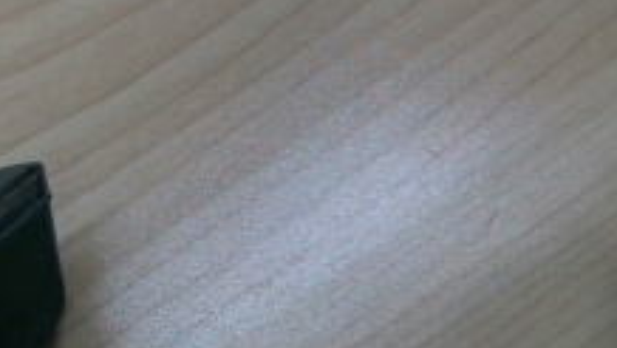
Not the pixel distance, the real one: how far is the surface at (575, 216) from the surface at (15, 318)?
8.6 cm

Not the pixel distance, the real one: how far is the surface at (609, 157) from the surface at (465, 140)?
2.6 cm

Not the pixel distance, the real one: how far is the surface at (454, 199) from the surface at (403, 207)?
0.9 cm

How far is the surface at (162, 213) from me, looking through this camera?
10.2 cm

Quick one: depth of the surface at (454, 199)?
10.3 cm

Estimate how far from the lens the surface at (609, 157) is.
10.7 cm

